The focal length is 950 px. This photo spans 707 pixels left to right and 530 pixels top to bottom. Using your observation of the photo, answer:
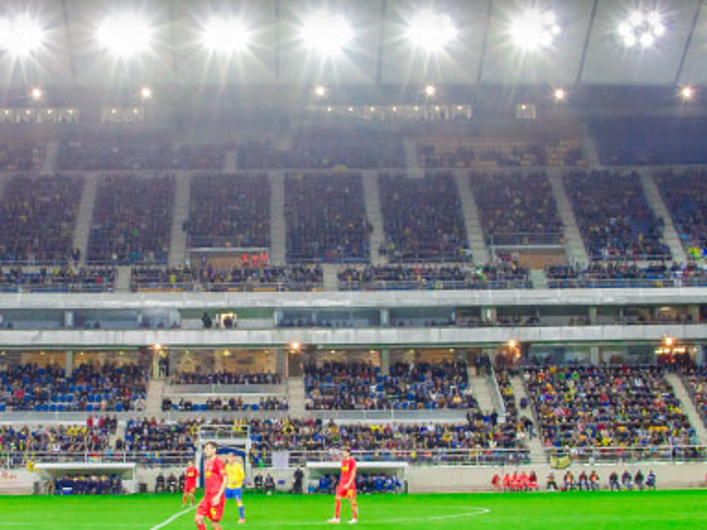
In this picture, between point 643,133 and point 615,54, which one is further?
point 643,133

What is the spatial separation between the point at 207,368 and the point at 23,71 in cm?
1828

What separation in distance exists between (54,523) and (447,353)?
104 feet

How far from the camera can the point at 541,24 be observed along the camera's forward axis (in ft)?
155

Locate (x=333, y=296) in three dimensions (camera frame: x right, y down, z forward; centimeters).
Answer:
(-113, 167, 5008)

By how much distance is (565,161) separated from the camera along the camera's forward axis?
62.6 meters

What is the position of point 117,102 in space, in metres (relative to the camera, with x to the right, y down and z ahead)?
(-15.00, -10.33, 59.28)

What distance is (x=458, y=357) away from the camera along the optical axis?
170 ft

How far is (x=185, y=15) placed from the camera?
1757 inches

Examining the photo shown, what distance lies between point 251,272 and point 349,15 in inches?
568

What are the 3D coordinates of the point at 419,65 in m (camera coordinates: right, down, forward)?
(3.17, -9.94, 49.14)

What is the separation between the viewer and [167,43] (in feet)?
152

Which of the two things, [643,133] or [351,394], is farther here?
[643,133]

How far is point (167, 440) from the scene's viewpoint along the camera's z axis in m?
42.7

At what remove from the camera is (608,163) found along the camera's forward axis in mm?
62316

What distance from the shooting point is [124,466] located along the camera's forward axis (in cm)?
3876

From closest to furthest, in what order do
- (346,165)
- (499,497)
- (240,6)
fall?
(499,497) < (240,6) < (346,165)

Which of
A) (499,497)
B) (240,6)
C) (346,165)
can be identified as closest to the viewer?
(499,497)

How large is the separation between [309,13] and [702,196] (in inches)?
1080

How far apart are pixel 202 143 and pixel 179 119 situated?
2.12 m

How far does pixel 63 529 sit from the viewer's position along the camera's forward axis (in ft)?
69.4

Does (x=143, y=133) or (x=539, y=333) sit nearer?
(x=539, y=333)

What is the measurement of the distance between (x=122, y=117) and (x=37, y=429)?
24572mm
